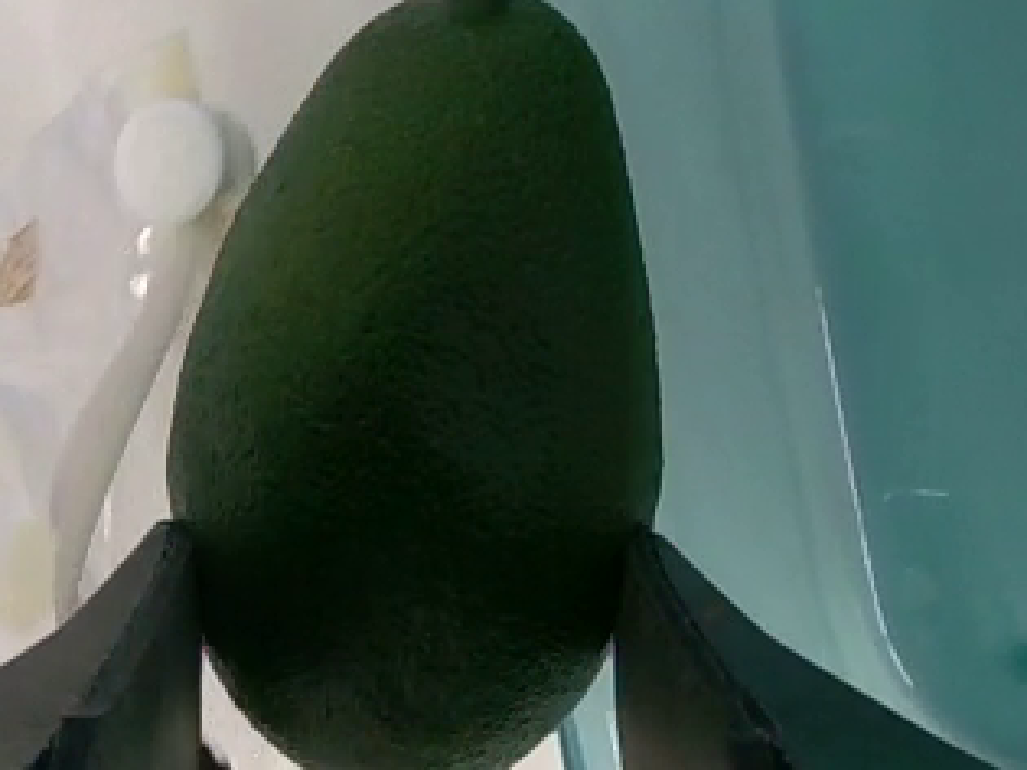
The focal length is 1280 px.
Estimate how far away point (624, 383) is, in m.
0.133
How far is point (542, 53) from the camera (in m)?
0.127
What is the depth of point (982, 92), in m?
0.240
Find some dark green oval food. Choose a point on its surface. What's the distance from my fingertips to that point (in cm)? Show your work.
Where the fingertips would meet: at (415, 565), depth ≈ 14.9 cm
Dark green oval food: at (412, 425), depth ≈ 12.4 cm
Forward = object depth - fingertip depth = 12.4 - 14.9 = -2.5 cm
Right of the fingertips ≈ 0.0 cm
Down from the fingertips ≈ -1.7 cm
Distance = √(forward² + right² + down²) = √((-2.5)² + 0.0² + (-1.7)²) = 3.0 cm
